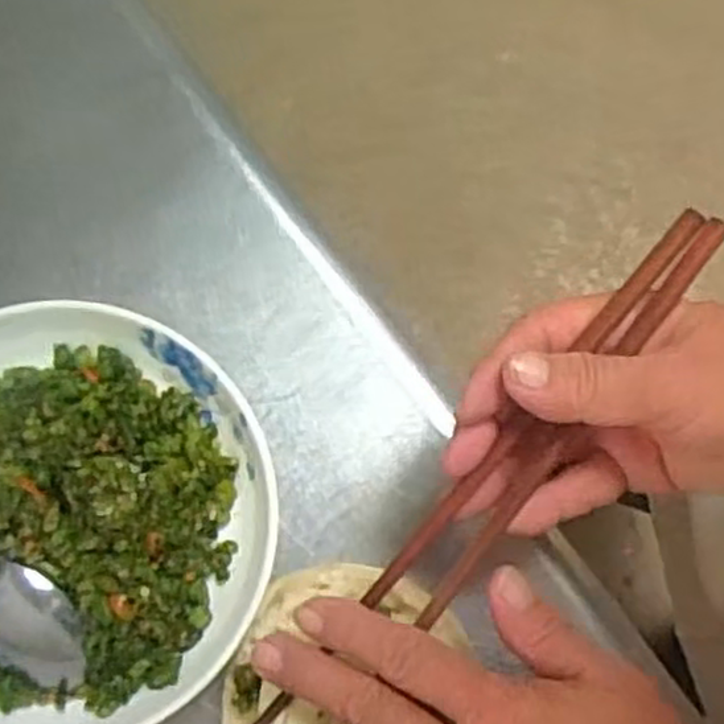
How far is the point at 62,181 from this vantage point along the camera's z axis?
44.8cm

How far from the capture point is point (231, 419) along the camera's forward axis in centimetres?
39.4

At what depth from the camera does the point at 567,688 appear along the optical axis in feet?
0.984

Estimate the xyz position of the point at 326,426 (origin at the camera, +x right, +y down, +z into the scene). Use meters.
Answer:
(-0.016, 0.028, 0.416)

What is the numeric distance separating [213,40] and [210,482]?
3.409 ft

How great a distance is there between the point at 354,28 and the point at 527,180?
1.050 ft

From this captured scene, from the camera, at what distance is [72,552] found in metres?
0.363

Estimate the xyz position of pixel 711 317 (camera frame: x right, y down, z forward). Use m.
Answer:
(0.118, -0.015, 0.319)

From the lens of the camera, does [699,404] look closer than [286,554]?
Yes

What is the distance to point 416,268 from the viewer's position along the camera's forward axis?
1.250 metres

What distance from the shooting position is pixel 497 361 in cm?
32.2

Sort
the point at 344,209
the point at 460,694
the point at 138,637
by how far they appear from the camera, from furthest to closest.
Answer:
the point at 344,209, the point at 138,637, the point at 460,694

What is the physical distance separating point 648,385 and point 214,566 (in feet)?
0.624

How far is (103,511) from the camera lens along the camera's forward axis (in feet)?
1.271

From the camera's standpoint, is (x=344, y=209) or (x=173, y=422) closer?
(x=173, y=422)

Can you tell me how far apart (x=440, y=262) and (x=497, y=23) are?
353mm

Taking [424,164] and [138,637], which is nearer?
[138,637]

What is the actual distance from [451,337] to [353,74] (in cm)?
39.7

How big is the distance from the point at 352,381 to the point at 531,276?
872 mm

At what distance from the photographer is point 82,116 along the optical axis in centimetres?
45.1

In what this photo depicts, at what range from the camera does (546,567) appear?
40.1 cm

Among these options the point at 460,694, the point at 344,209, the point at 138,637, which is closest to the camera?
the point at 460,694

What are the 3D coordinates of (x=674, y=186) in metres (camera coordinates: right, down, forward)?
(0.415, -0.232, 1.260)
